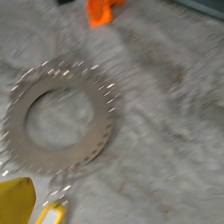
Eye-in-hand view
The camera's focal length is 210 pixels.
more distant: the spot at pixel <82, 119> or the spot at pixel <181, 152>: the spot at pixel <82, 119>
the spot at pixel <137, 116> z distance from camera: 25.0 centimeters
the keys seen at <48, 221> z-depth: 21.9 centimeters
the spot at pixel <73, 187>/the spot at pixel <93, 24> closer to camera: the spot at pixel <73, 187>
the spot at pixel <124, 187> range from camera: 22.0 centimeters
